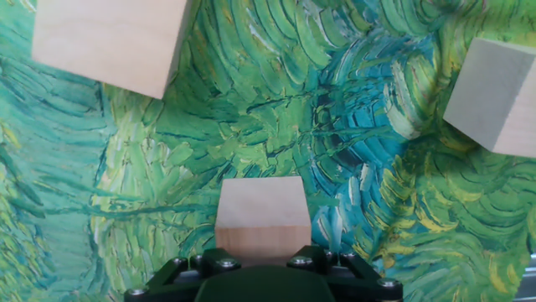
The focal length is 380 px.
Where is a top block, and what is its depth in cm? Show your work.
Position in the image: (490, 111)
Edge pixels: (487, 148), (505, 42)
Span in the image = sqrt((505 - 487)^2 + (148 - 42)^2) = 108 px
Actual span: about 6.3 cm
Depth = focal length * actual span / span in the image = 380 * 6.3 / 108 = 22.2 cm
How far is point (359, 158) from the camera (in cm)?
28.0
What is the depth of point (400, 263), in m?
0.335
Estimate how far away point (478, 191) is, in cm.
30.9
